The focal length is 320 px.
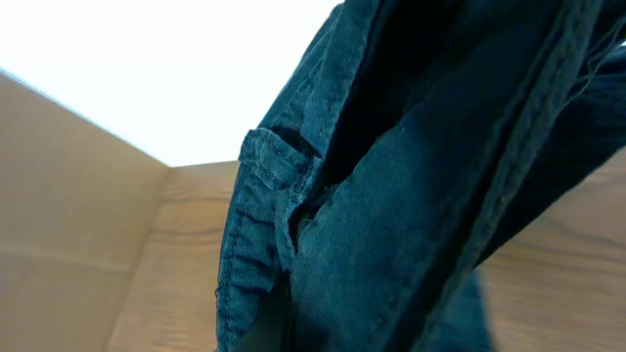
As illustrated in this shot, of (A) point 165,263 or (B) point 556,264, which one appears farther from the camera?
(A) point 165,263

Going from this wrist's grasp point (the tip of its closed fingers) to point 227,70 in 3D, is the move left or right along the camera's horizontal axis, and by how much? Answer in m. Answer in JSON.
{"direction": "left", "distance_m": 0.101}

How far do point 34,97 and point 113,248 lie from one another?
26.1 cm

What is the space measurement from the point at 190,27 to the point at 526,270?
414 millimetres

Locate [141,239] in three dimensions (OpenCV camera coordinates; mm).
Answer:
(-322, 115, 581)

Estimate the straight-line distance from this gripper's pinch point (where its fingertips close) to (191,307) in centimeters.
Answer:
45.1

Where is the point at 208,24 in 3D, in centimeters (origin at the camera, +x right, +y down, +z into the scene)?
(-10.5, -14.8, 30.8)

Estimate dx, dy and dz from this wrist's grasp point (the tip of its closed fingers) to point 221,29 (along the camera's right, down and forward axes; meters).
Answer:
(-0.092, -0.177, 0.214)

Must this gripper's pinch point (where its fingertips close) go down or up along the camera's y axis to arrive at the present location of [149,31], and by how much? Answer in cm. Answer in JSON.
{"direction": "up", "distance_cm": 18.6}

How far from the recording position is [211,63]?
356 mm

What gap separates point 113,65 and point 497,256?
49.6 cm

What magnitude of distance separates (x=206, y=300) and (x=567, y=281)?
17.34 inches

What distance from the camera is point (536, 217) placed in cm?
31.8

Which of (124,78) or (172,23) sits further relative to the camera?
(124,78)

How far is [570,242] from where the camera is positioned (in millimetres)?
308

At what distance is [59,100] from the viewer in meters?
0.473

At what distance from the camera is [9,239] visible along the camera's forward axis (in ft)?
1.398

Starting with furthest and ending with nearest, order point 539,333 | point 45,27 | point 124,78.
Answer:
point 124,78, point 45,27, point 539,333

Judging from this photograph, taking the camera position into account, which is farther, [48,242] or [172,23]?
[48,242]

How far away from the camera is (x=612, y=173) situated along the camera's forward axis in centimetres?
31.7

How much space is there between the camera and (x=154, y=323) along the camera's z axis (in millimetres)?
491

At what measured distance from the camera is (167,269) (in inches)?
20.82

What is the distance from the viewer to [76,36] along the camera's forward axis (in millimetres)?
357

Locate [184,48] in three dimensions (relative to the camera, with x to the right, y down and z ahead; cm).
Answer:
(-14.3, -13.9, 34.3)

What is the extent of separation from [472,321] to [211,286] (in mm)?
351

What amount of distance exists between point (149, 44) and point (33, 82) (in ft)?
0.789

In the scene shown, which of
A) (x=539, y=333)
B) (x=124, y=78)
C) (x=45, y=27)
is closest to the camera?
(x=539, y=333)
